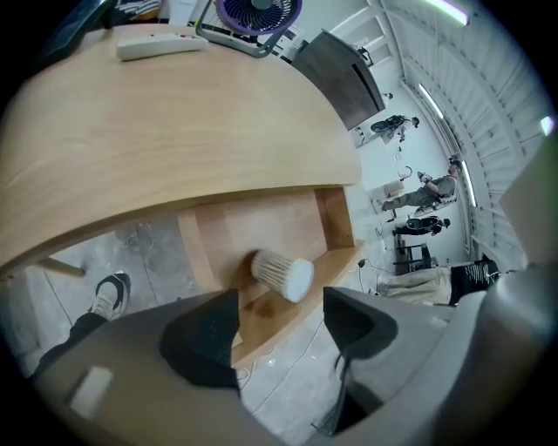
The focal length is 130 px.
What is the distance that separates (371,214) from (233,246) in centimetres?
226.6

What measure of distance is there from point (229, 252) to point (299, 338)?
73.2 cm

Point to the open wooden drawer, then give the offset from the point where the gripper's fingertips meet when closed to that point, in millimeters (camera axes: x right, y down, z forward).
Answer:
[254,221], offset (-51, -59, 101)

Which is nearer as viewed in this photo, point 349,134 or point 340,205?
point 340,205

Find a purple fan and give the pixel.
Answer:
(257, 14)

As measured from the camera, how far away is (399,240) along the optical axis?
3.22 meters

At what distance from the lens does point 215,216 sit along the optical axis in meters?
0.17

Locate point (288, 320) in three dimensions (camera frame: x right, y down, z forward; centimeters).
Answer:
(0.9, 11.8, 14.0)

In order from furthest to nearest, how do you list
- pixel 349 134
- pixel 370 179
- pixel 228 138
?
pixel 370 179
pixel 349 134
pixel 228 138

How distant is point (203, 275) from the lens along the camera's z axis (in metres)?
0.10

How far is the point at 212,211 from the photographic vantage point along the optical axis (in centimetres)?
16.9

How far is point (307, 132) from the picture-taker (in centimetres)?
17.1

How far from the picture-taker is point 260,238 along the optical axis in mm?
214

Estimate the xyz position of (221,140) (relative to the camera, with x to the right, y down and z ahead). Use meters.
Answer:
(-0.045, -0.065, 0.085)

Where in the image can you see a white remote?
[160,43]

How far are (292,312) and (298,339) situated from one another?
66.7 cm

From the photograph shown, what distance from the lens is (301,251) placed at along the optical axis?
0.27 meters

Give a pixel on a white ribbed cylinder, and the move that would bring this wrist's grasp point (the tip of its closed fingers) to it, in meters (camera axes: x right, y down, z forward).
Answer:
(282, 272), offset (-0.006, 0.001, 0.037)

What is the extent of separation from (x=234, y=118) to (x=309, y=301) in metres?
0.23

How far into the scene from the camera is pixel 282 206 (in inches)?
10.03

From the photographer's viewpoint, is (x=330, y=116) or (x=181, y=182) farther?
(x=330, y=116)
